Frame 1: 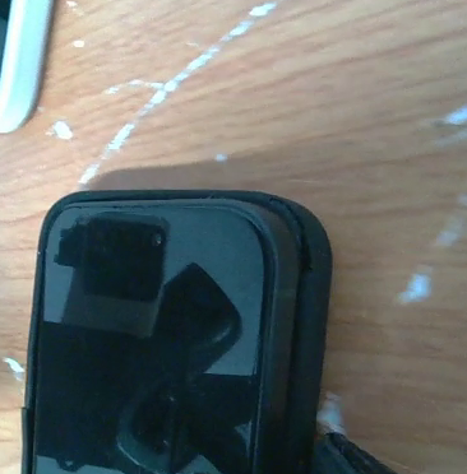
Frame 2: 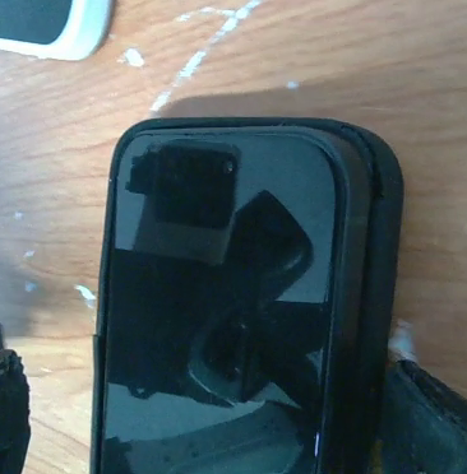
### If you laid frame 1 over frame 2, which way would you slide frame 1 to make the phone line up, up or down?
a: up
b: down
a: up

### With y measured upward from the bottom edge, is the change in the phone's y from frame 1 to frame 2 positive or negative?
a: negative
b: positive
b: positive

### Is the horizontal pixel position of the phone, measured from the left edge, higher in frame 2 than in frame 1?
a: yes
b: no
a: yes

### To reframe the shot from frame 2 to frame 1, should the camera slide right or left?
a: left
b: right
b: right

